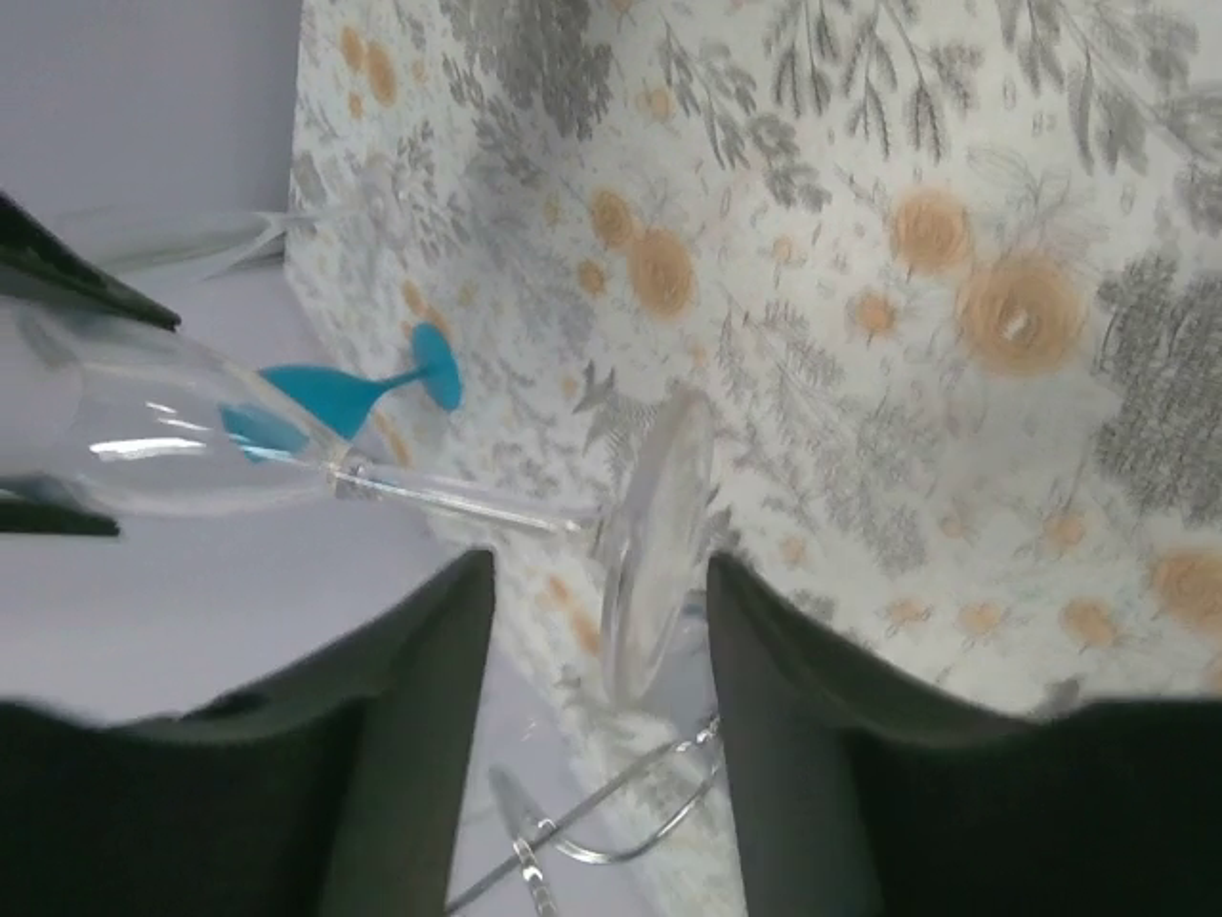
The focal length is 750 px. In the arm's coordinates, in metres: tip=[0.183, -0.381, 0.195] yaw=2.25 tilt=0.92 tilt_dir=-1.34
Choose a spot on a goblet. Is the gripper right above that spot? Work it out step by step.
Goblet: at (138, 421)
Going straight down, the gripper lands at: (1014, 349)
Error right in the picture ~ -0.127 m
Error up in the picture ~ 0.001 m
Picture right, in the arm's axes = (cos(yaw), sin(yaw)) = (cos(2.25), sin(2.25)) = (-0.628, 0.778)
Picture up, in the arm's axes = (-sin(yaw), cos(yaw)) = (-0.778, -0.628)
Move = error right * picture right + error up * picture up = -0.127 * (-0.628, 0.778) + 0.001 * (-0.778, -0.628) = (0.079, -0.099) m
New position = tip + move = (0.183, -0.381) + (0.079, -0.099) = (0.262, -0.480) m
Distance to move = sqrt(0.079**2 + (-0.099)**2) = 0.127 m
Lined up (within 0.02 m)? 0.127 >= 0.02, so no
